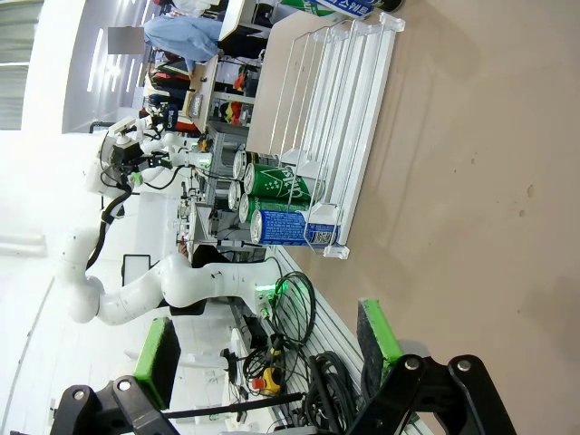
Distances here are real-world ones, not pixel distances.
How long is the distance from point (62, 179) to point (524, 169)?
14.532 ft

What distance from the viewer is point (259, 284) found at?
1067 millimetres

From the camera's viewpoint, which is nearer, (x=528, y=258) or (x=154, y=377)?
(x=154, y=377)

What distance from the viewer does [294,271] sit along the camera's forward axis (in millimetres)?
994

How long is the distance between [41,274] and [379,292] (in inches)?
173.74

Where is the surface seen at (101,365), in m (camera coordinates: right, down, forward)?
(-1.844, 1.372, 2.622)

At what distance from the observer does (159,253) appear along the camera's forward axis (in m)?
2.594

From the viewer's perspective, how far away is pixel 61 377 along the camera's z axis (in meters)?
2.297

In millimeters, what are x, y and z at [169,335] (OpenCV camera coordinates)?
(-52, 48, 129)

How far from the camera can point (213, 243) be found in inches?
119.73

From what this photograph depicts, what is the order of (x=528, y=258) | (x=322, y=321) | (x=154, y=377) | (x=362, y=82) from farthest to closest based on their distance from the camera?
(x=322, y=321) > (x=362, y=82) > (x=528, y=258) > (x=154, y=377)

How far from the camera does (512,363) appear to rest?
0.240 metres

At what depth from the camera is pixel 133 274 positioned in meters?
1.338

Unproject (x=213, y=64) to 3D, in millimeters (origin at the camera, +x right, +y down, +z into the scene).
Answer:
(-553, -1138, 2119)

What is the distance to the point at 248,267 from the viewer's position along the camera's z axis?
1.088 metres

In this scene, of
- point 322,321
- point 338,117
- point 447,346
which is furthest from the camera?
point 322,321

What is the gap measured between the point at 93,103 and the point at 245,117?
2.573m

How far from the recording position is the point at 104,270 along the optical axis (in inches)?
138.61

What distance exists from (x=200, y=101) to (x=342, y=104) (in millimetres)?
2129

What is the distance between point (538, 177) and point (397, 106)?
0.234 metres

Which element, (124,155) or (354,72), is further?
(124,155)

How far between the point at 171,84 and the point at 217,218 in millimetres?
1777

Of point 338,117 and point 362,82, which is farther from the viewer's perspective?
point 338,117
